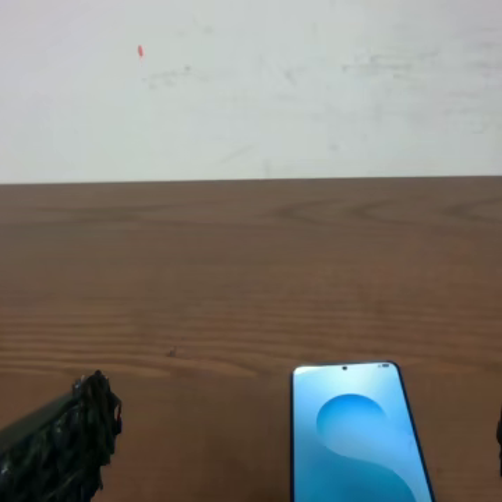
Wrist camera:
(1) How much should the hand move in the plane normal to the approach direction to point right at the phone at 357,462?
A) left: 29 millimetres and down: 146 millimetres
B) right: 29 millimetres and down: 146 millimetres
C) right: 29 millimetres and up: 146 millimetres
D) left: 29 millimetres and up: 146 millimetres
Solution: B) right: 29 millimetres and down: 146 millimetres
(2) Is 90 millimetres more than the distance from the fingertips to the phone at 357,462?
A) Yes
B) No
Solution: B) No
